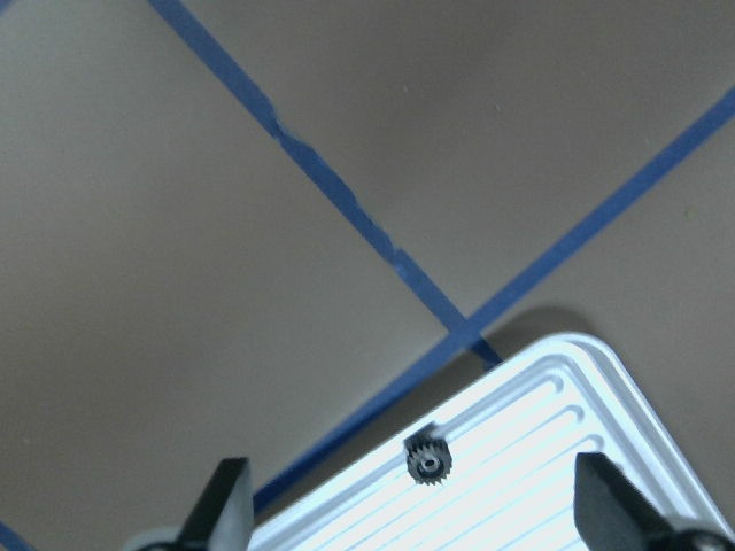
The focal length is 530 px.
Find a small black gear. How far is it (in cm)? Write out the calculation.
Position in the image: (427, 454)
Edge pixels: (429, 437), (429, 483)
Size in the image = 483 - 437 = 46 px
Real size ~ 2.2 cm
Depth = focal length * real size / size in the image = 530 * 2.2 / 46 = 25.3 cm
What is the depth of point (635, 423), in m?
0.264
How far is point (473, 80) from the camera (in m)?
0.229
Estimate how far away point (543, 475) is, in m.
0.268
